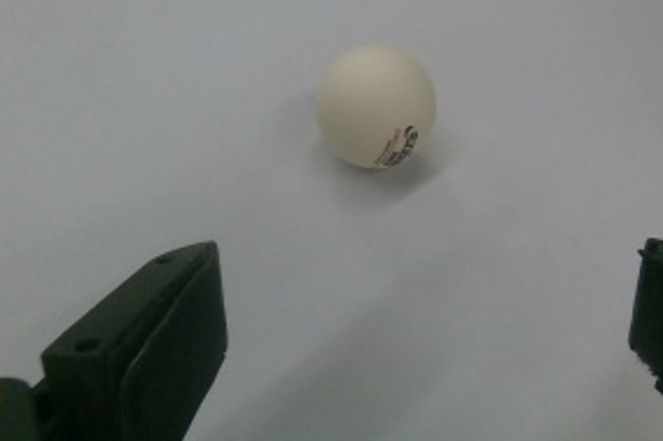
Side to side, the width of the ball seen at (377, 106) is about 3.7 centimeters.
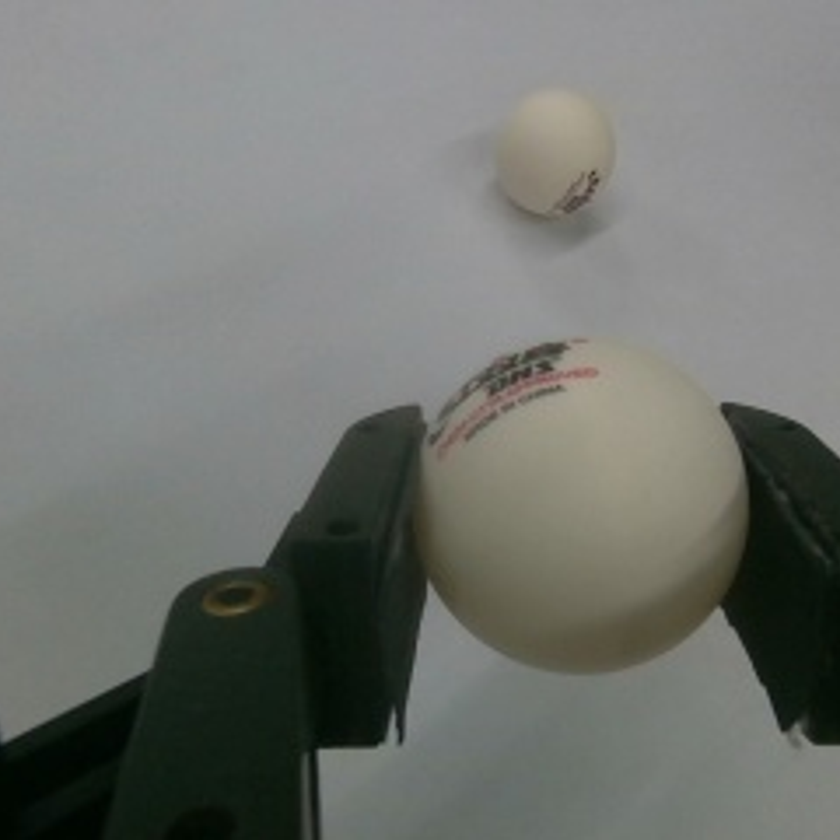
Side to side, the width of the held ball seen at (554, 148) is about 3.6 centimeters.
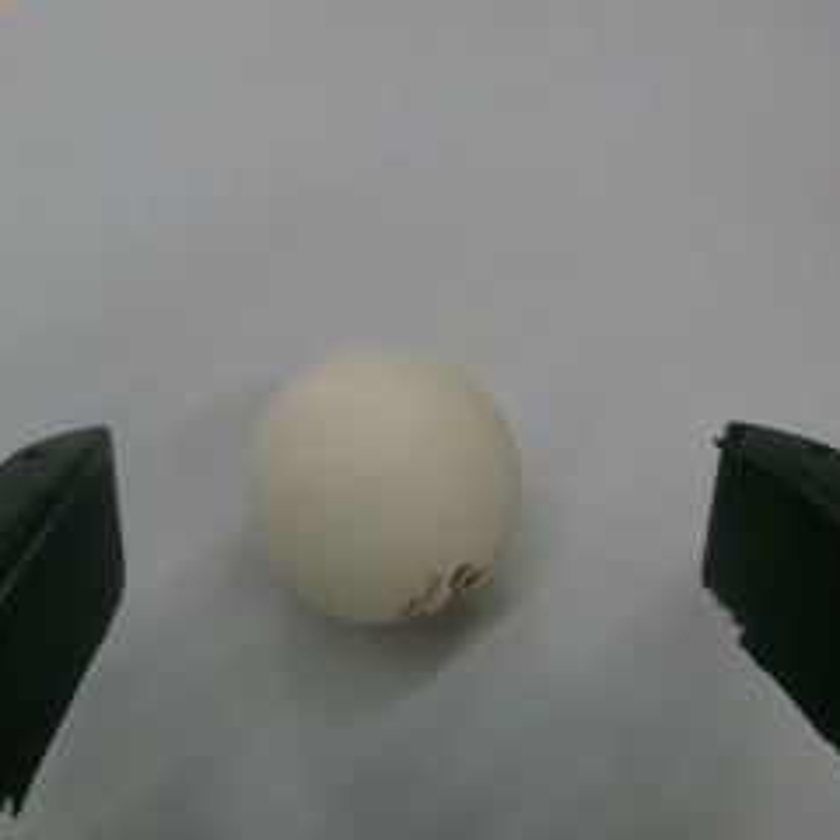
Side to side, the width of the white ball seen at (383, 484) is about 3.7 centimeters.
